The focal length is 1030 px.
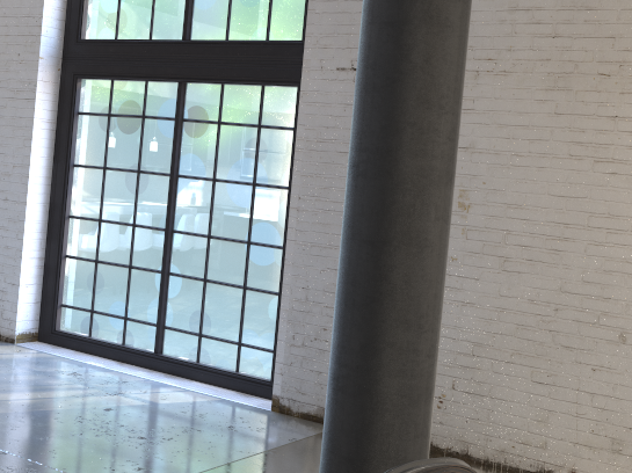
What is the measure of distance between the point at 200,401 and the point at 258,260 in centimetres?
109

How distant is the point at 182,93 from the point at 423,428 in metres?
3.60

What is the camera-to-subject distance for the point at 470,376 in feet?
20.5

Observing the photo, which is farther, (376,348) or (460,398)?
(460,398)

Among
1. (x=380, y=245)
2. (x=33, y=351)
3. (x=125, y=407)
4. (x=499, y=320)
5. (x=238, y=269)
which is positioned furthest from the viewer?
(x=33, y=351)

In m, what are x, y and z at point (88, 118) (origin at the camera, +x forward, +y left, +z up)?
(8.19, 1.84, 0.95)

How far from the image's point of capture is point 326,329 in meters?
6.74

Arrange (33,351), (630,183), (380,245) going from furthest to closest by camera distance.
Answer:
1. (33,351)
2. (630,183)
3. (380,245)

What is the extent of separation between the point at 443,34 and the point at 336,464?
83.7 inches

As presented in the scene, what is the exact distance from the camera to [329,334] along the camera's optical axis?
6.72m

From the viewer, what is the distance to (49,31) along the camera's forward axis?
26.5 ft

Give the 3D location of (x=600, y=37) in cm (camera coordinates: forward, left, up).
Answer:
(585, -157, 111)

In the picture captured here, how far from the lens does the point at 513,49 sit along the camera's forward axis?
20.0ft

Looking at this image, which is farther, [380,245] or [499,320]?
[499,320]

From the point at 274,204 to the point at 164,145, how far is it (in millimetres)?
1102

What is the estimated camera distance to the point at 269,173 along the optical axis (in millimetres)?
7319

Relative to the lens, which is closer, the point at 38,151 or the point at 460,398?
the point at 460,398

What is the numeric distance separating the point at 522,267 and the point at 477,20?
1482 millimetres

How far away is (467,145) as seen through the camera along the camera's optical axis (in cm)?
624

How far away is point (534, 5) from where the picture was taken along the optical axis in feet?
19.8

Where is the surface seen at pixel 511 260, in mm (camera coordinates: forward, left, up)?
(6119, -1123, -132)

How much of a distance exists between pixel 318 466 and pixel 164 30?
3.67 metres

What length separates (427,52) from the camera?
4880 millimetres
